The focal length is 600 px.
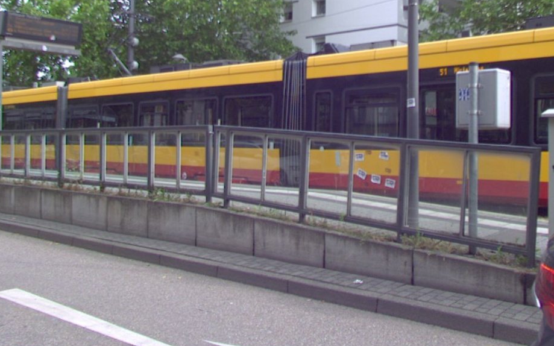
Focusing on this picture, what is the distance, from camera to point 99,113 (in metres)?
24.4

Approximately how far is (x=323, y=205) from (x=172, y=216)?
6.26ft

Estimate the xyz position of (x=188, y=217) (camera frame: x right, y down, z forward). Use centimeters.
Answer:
(-106, 52, 737)

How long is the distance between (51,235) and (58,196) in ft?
3.38

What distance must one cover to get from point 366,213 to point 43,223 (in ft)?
18.4

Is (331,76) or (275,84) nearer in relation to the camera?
(331,76)

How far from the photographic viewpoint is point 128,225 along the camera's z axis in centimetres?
836

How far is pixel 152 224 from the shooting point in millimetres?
7897

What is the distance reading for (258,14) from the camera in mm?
34507

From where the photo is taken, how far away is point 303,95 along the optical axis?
13996 mm

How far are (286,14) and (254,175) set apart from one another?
108ft

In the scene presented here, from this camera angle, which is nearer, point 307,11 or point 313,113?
point 313,113

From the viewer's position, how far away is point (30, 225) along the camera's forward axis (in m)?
9.70

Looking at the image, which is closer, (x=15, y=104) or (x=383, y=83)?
(x=383, y=83)

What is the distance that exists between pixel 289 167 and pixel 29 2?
107ft

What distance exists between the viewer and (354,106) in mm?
12689

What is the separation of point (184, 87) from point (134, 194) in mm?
8640

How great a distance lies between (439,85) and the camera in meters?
11.5

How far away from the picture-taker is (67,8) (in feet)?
116

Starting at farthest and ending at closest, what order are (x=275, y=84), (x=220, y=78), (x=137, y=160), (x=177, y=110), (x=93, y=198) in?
(x=137, y=160)
(x=177, y=110)
(x=220, y=78)
(x=275, y=84)
(x=93, y=198)

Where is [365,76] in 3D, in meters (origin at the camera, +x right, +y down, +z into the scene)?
(1.90, -1.99, 12.66)

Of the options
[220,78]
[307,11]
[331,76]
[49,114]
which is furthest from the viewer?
[307,11]

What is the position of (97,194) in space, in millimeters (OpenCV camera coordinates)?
(-2601, 301, 8905)
